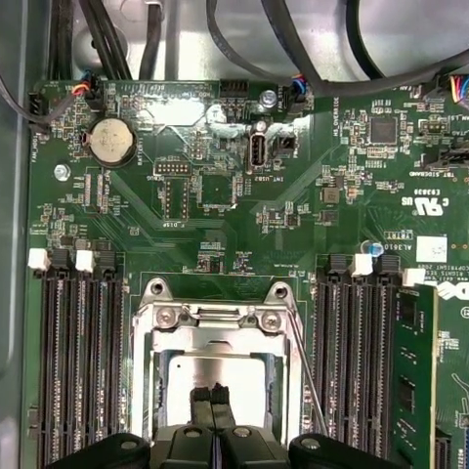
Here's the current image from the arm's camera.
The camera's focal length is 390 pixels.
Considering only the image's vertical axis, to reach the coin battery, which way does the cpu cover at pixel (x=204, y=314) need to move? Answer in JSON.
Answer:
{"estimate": "up"}
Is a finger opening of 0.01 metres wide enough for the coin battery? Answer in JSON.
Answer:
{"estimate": false}
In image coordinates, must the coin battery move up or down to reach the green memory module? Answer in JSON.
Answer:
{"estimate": "down"}
